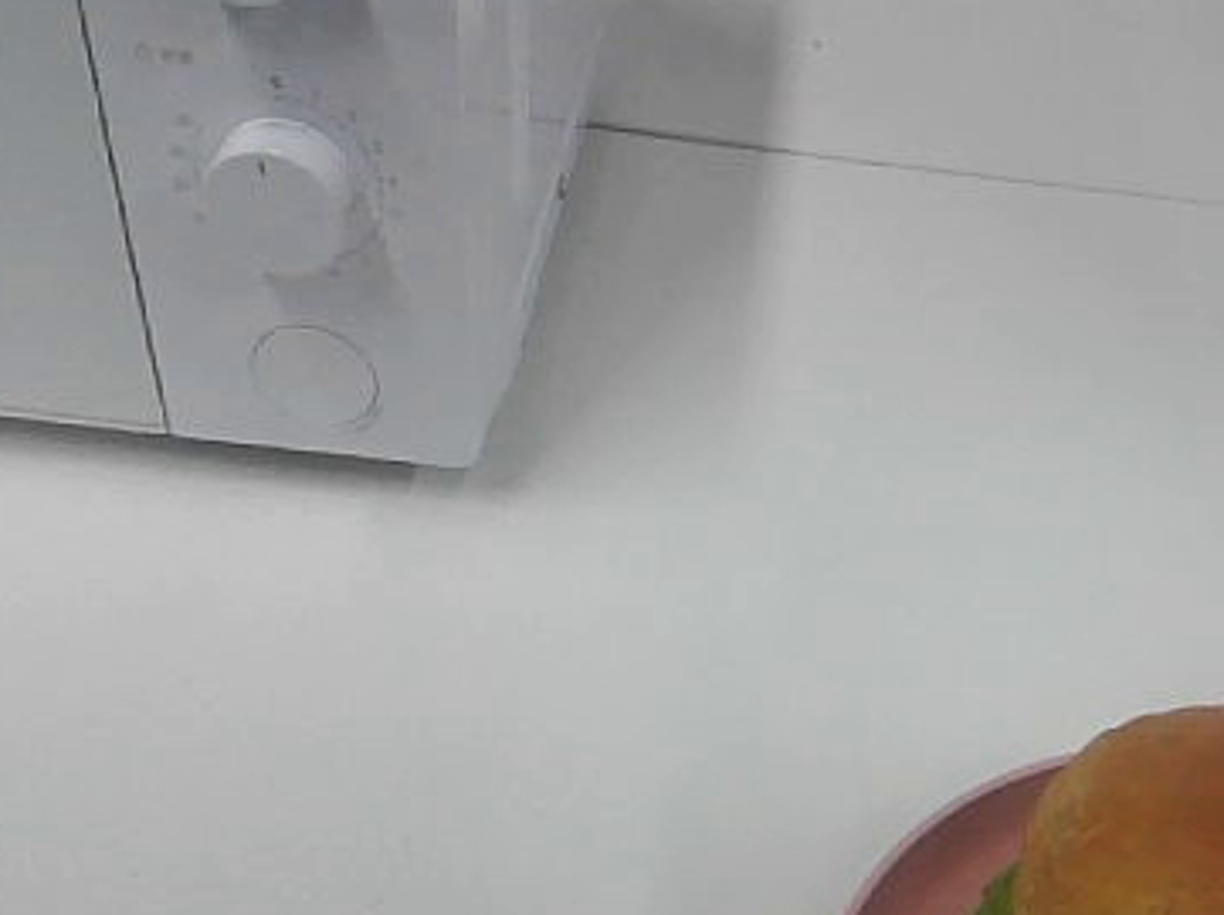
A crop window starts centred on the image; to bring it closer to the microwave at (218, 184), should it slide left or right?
left

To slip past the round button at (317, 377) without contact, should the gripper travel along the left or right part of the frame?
right

